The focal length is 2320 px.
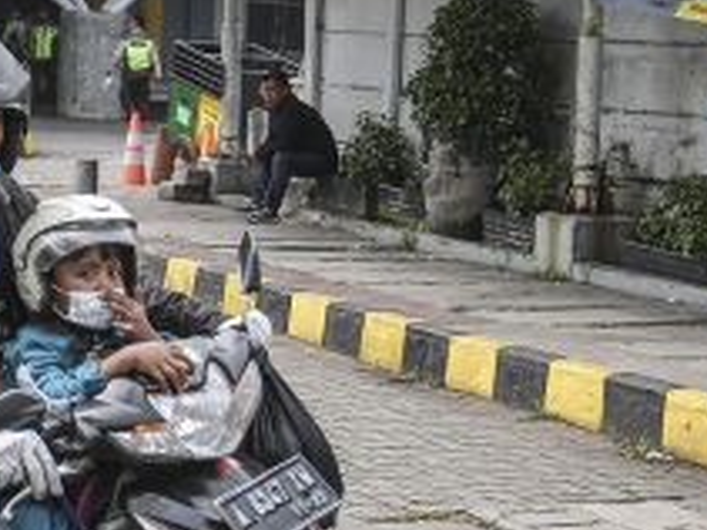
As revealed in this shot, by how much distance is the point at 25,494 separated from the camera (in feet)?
13.2

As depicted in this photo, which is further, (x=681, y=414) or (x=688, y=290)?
(x=688, y=290)

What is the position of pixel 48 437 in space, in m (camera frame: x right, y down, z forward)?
(-0.54, 0.31, 4.11)

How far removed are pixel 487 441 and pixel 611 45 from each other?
529 centimetres

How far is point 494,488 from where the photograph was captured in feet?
28.3

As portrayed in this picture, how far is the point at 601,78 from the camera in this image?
14133mm

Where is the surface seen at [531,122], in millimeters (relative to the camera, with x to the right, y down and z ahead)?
(1140, -916, 15127)

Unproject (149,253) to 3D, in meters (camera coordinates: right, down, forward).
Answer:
(-1.32, -0.08, 14.97)

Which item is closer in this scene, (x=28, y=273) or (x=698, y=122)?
(x=28, y=273)

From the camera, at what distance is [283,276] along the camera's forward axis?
45.4 feet

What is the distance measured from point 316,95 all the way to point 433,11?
2096 mm

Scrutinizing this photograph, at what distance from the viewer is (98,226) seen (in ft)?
14.1

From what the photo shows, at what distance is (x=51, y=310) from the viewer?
14.4ft

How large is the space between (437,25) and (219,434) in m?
11.5

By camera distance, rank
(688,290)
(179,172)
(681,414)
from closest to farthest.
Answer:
(681,414) → (688,290) → (179,172)

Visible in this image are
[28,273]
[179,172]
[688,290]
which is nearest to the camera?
[28,273]

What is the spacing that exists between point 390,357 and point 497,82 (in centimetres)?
364

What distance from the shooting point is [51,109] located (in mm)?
35546

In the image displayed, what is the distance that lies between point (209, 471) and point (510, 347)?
703 centimetres

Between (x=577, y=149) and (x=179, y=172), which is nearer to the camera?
(x=577, y=149)

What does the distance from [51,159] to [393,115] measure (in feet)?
29.1

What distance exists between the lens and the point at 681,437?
9.53m

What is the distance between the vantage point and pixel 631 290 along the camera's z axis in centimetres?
1348
